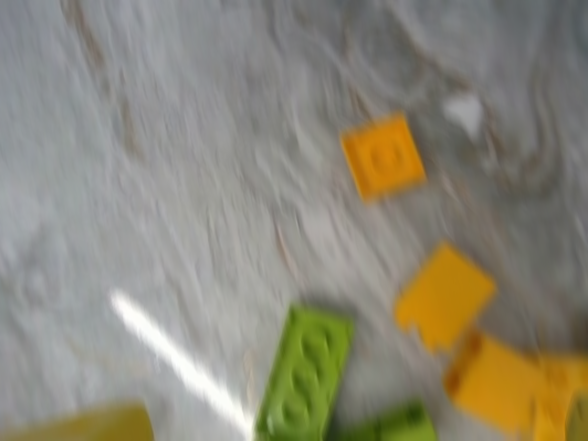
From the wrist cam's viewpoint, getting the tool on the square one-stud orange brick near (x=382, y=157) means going up.
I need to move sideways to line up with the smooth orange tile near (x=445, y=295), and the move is 4 centimeters to the right.
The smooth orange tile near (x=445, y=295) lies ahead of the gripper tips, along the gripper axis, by 10 centimeters.
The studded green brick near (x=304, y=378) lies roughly 11 centimeters from the fingertips.
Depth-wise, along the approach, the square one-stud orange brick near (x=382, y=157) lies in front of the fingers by 13 centimeters.
